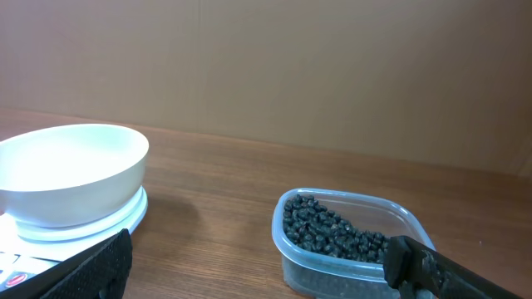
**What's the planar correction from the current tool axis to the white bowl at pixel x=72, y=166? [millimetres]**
264 millimetres to the left, 103 millimetres down

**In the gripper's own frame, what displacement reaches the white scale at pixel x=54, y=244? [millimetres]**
222 millimetres to the left, 138 millimetres down, 141 millimetres forward

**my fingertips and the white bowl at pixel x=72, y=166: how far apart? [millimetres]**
378 millimetres

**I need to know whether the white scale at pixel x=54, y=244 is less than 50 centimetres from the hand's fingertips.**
Yes

